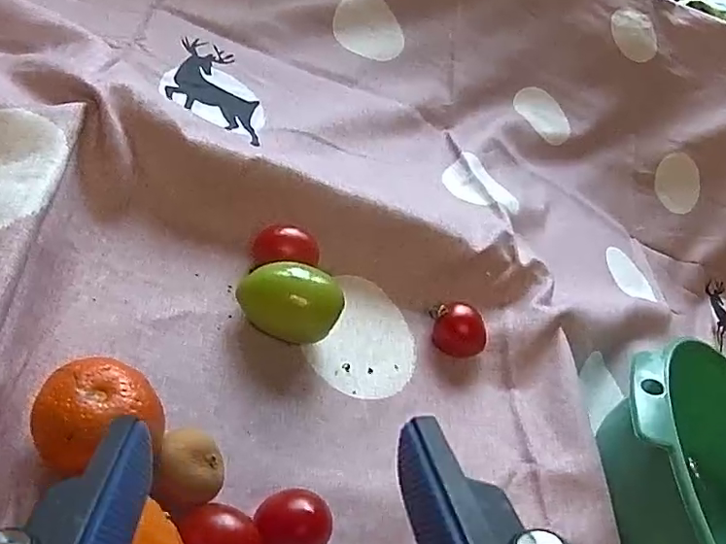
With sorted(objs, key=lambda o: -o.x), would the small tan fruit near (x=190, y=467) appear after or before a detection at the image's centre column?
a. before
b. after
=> b
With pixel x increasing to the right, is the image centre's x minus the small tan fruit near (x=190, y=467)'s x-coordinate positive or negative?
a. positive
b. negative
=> a
